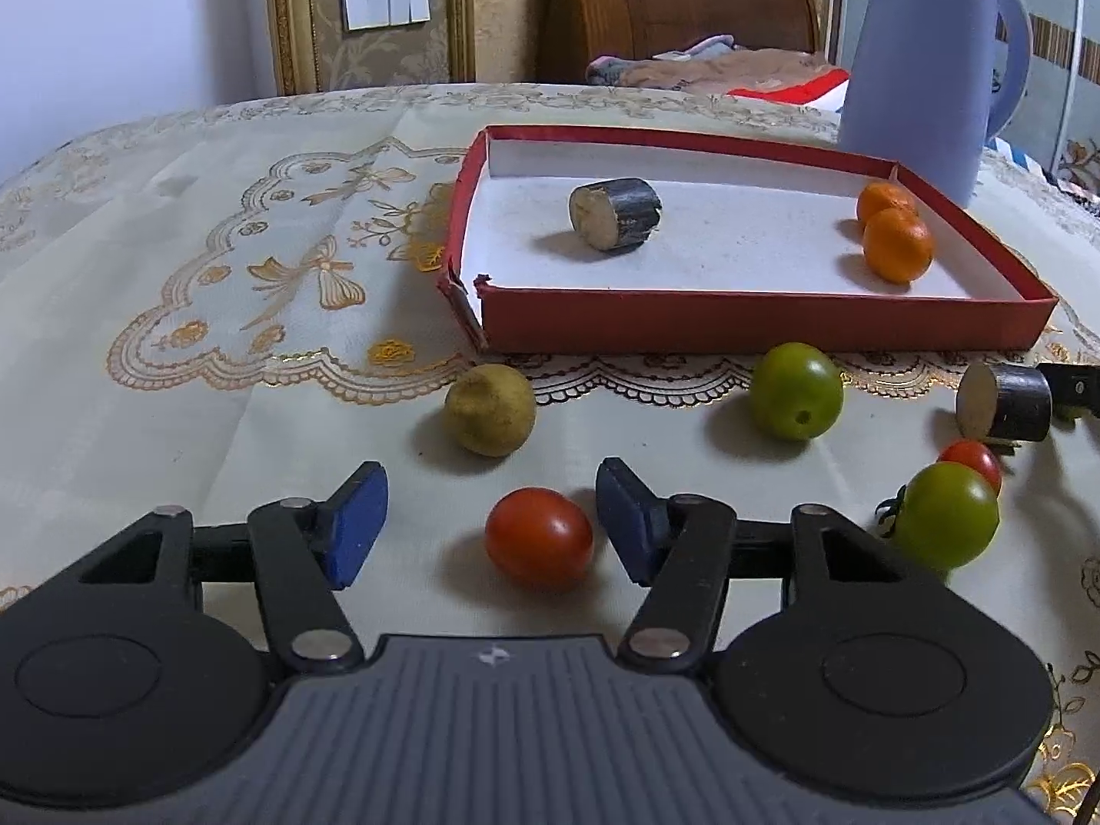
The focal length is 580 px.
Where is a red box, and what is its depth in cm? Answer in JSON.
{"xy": [751, 261], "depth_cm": 28.4}
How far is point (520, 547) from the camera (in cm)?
13.6
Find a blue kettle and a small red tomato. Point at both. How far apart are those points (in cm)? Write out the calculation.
Blue kettle: at (922, 104), depth ≈ 35.8 cm
Small red tomato: at (537, 535), depth ≈ 13.6 cm
Offset across the image ≈ 43.0 cm
Depth offset = 35.8 − 13.6 = 22.2 cm
Total distance = √(offset across the image² + depth offset²) = √(43.0² + 22.2²) = 48.4 cm
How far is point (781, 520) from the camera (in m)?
0.16
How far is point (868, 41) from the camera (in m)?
0.39
